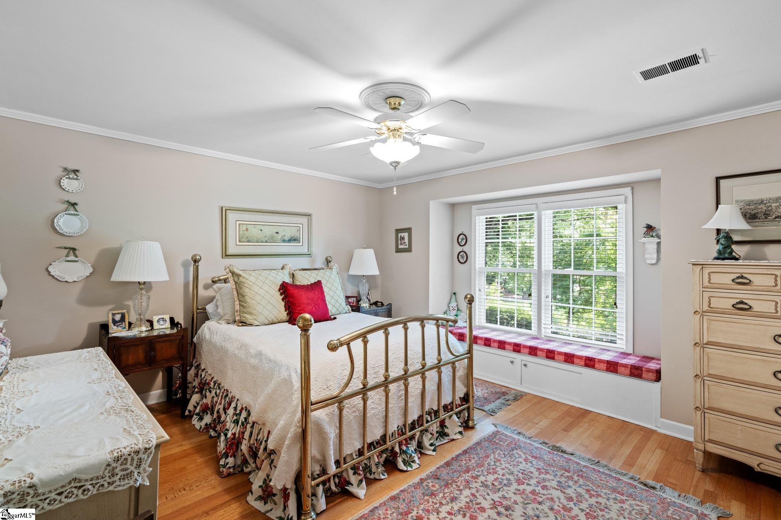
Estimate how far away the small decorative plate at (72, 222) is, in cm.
278.6
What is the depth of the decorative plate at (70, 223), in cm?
278.6
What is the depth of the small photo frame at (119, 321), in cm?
277.1
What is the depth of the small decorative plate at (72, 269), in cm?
279.2
